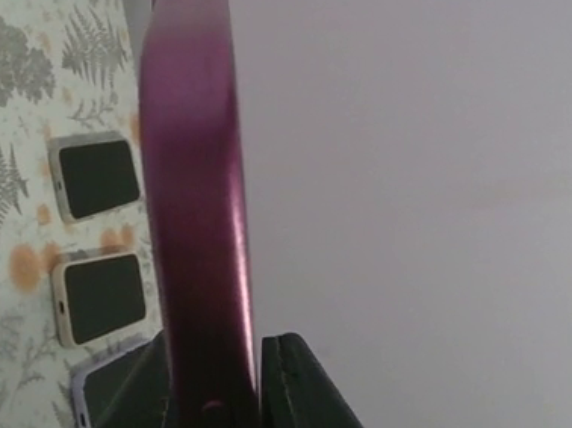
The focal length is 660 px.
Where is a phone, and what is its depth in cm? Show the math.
Position in the image: (97, 288)
Edge pixels: (92, 259), (104, 334)
Apparent span = sqrt((104 - 92)**2 + (334 - 259)**2) = 76 px
Actual span ~ 7.0 cm
Distance from the camera = focal length * actual span / apparent span = 660 * 7.0 / 76 = 60.8 cm
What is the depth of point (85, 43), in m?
0.722
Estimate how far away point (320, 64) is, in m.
0.814
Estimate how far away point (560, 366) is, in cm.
73.3
